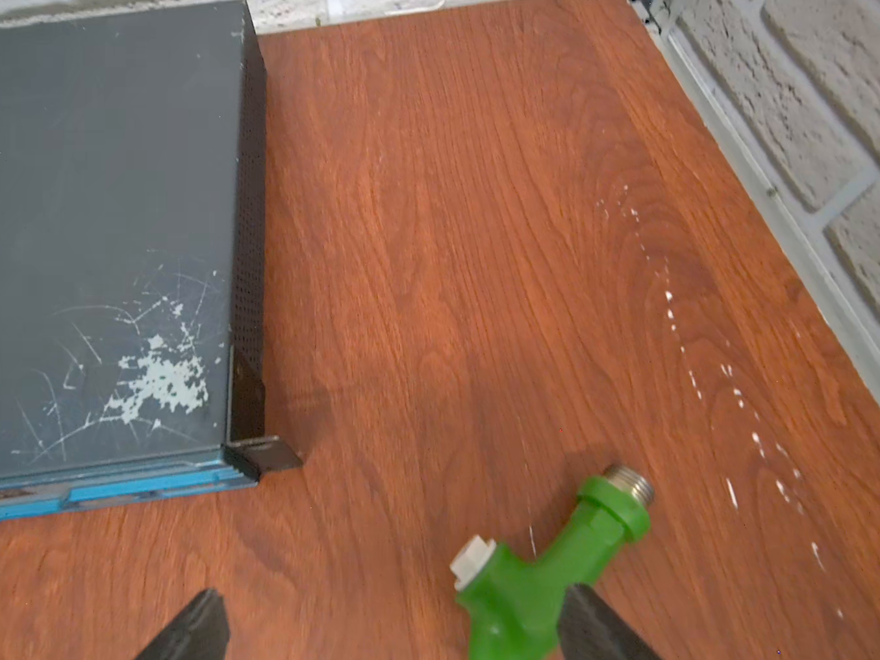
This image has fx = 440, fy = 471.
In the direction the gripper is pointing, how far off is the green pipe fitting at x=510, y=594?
4.9 cm
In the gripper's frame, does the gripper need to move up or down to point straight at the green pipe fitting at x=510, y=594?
down
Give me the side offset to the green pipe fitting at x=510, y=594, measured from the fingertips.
right by 4.0 cm
